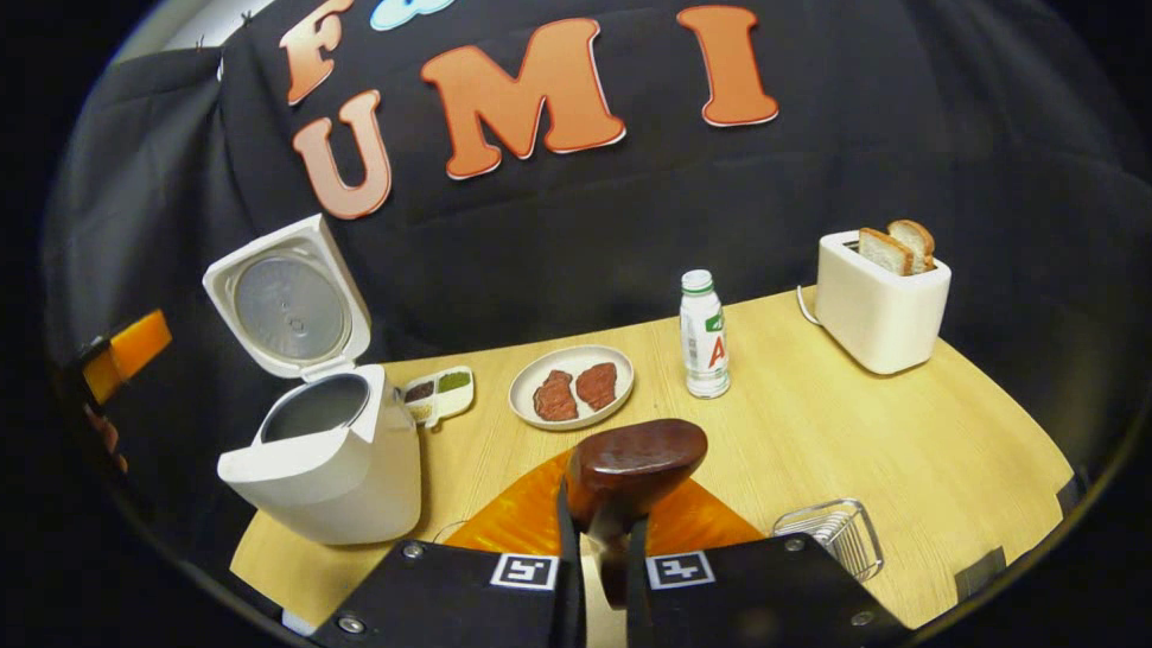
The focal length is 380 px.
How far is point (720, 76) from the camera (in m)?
0.628
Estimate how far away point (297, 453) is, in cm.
24.2
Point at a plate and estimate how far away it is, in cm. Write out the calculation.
Position in the image: (571, 360)
Edge pixels: (510, 403), (634, 372)
Size in the image = √((634 − 510)² + (403 − 372)²) = 128 px
Physical size ≈ 20.7 cm
Distance = focal length × physical size ÷ size in the image = 380 × 20.7 ÷ 128 = 61.5 cm
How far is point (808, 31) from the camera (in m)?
0.561
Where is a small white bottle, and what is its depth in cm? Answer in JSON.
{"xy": [702, 321], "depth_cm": 46.0}
